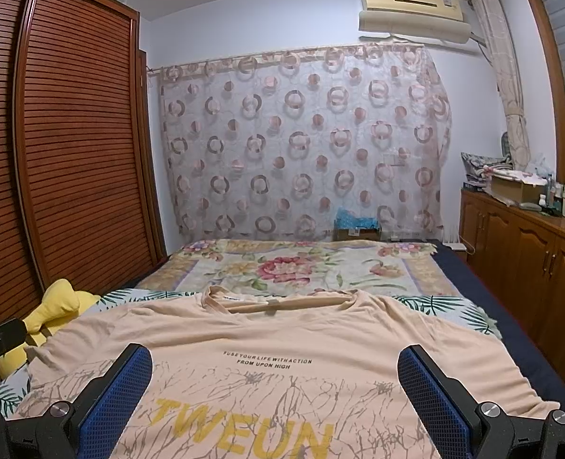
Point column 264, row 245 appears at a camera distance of 5.2 ft.
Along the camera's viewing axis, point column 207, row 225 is 7.5 ft out.
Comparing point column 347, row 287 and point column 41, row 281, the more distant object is point column 347, row 287.
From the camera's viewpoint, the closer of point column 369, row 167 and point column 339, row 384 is point column 339, row 384.
